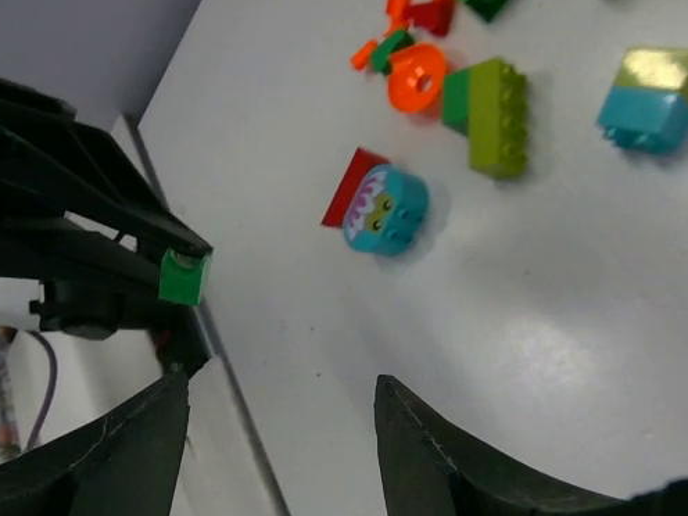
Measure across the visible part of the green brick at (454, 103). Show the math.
Real span ~ 3.4 cm
Edges: (454, 129), (456, 72)
Apparent span = sqrt((456 - 454)**2 + (129 - 72)**2) = 57 px
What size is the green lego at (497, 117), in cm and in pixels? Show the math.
Real span ~ 6.7 cm
Edges: (497, 58), (497, 178)
Apparent span = 178 - 58 = 120 px
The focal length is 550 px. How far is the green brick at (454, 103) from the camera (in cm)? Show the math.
Distance from the camera = focal length * real span / apparent span = 550 * 3.4 / 57 = 32.8 cm
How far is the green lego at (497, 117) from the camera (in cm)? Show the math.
Distance from the camera = focal length * real span / apparent span = 550 * 6.7 / 120 = 30.7 cm
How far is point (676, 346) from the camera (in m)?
0.27
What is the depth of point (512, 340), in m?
0.33
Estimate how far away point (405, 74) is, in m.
0.37
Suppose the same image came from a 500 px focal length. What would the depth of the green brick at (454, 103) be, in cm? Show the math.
Distance from the camera = focal length * real span / apparent span = 500 * 3.4 / 57 = 29.8 cm
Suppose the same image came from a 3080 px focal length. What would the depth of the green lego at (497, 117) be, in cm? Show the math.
Distance from the camera = focal length * real span / apparent span = 3080 * 6.7 / 120 = 172.0 cm
